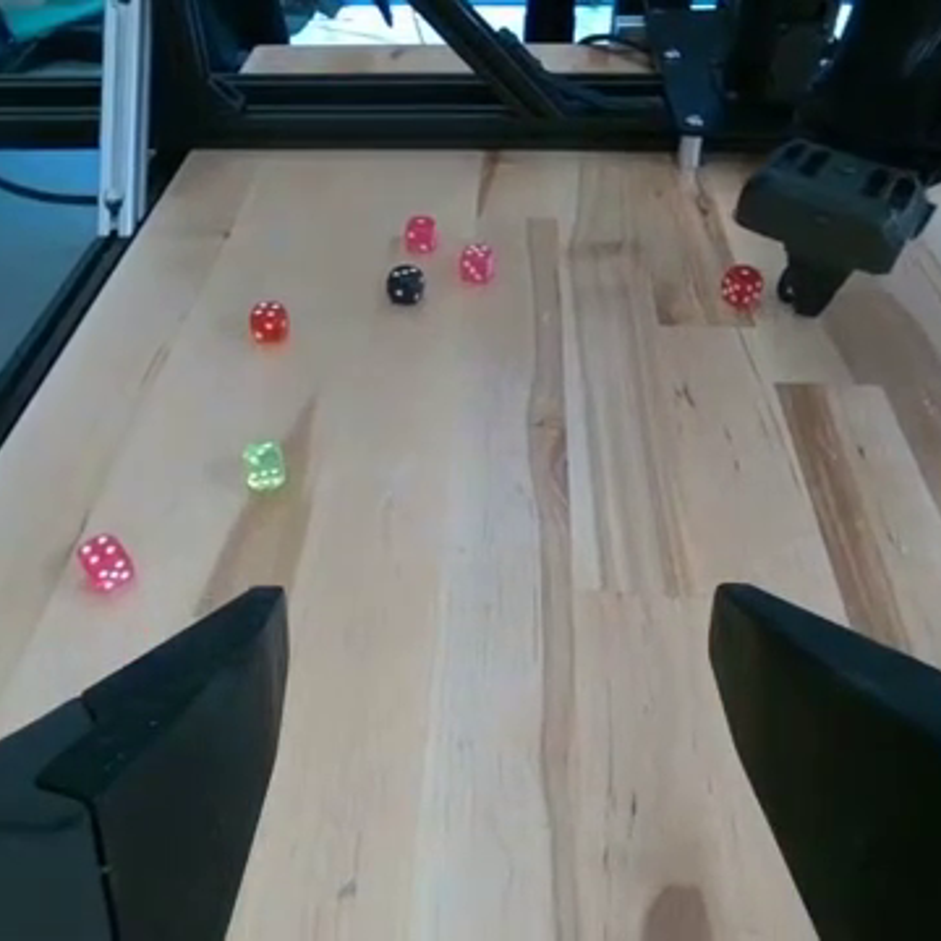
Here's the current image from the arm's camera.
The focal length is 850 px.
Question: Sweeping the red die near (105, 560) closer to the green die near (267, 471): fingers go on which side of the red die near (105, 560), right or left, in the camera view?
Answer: Left.

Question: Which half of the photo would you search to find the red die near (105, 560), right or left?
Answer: Left.

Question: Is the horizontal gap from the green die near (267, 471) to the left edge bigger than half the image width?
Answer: No.

